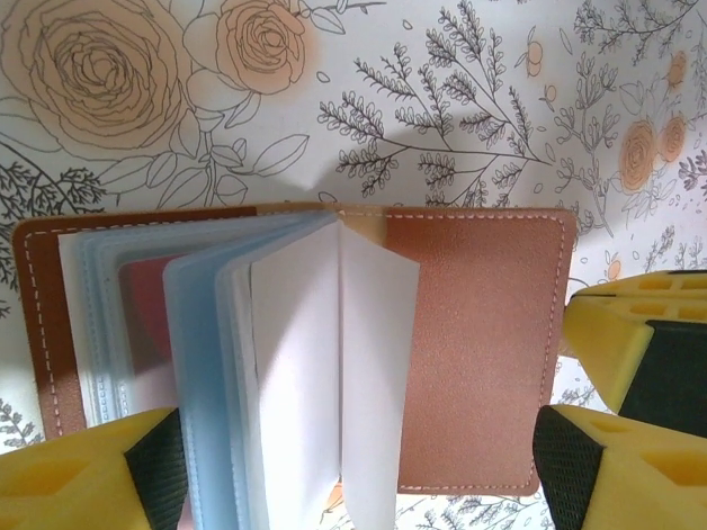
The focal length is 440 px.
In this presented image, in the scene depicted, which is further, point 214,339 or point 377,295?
point 377,295

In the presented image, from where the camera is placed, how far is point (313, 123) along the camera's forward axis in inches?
5.35

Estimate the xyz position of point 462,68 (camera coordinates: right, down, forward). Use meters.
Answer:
(0.041, -0.074, 0.163)

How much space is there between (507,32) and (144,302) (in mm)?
164

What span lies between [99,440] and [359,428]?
0.077 meters

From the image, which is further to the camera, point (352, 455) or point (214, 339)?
point (352, 455)

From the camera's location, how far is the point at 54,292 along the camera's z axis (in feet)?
0.335

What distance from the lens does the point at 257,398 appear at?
0.092 metres

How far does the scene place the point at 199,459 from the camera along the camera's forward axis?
91 mm

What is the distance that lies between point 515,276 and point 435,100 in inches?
2.81

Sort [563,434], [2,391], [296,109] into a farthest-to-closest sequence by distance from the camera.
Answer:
1. [296,109]
2. [2,391]
3. [563,434]

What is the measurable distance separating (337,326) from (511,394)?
0.063 m

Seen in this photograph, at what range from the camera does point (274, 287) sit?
95mm

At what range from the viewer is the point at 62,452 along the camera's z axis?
2.79 inches

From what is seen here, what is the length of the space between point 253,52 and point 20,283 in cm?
8.3

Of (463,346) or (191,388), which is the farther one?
(463,346)

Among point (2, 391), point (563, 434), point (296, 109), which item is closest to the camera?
point (563, 434)

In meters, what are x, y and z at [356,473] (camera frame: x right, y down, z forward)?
(0.001, 0.067, 0.140)

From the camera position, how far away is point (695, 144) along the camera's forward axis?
0.279m

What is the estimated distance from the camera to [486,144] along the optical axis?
0.178 m

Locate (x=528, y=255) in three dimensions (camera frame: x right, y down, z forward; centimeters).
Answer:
(5.3, -0.3, 13.2)

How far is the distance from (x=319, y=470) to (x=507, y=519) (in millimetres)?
175

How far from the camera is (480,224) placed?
0.129 metres
